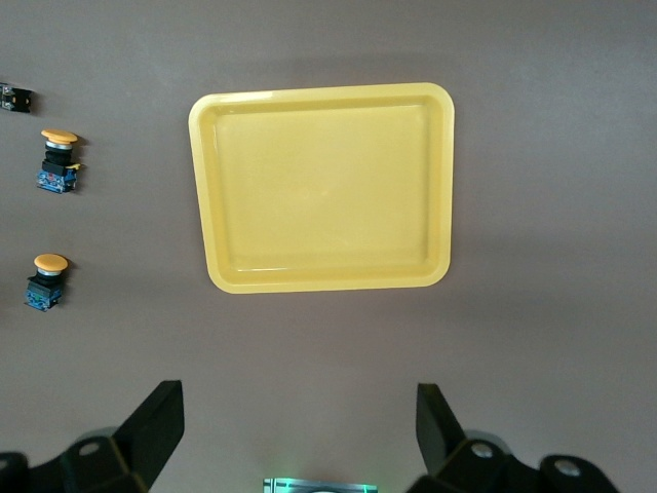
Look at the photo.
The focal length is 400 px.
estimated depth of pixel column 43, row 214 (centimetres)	56.3
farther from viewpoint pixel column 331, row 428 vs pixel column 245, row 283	pixel column 331, row 428
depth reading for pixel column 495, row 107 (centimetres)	51.1
